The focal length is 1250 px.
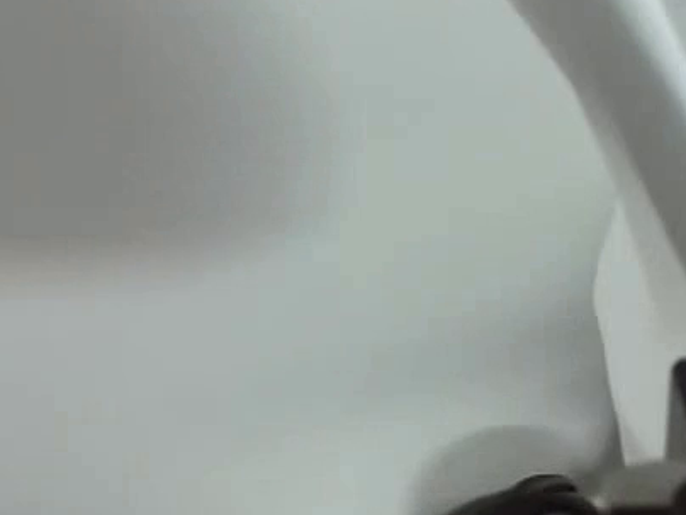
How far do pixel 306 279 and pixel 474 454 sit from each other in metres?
0.13

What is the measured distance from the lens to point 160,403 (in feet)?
1.55

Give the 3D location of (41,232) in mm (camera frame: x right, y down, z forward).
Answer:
(-95, -8, 417)

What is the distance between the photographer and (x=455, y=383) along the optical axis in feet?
1.65

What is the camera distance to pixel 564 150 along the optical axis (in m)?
0.44

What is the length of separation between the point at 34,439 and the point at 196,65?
6.33 inches

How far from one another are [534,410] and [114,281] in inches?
7.45

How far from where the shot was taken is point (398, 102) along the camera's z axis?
1.362 ft

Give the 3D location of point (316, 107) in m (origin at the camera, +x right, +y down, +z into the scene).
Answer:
(-0.007, -0.048, 0.410)

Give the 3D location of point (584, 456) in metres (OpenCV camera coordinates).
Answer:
(0.109, 0.089, 0.548)

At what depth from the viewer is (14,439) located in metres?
0.47

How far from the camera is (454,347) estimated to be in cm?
48.8

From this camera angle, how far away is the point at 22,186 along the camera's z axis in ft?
1.33

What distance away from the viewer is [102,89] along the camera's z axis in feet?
1.28

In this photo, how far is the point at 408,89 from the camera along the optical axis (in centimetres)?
41.3

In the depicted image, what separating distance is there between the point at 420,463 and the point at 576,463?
77 mm

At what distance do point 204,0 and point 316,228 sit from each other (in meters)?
0.09

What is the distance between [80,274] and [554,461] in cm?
23.1
